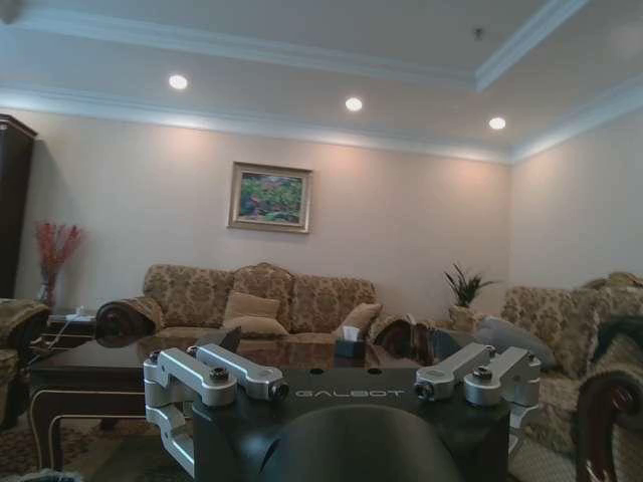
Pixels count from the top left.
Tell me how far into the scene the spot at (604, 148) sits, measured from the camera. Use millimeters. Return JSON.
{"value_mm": 3180}
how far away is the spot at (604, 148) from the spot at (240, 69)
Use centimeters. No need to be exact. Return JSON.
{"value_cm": 301}
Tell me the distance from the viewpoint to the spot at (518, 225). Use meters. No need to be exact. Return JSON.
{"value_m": 4.13}
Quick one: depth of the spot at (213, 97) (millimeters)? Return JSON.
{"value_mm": 3628}
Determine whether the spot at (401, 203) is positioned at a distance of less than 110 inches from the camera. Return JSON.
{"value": false}
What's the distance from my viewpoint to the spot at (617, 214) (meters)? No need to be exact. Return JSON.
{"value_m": 3.01}
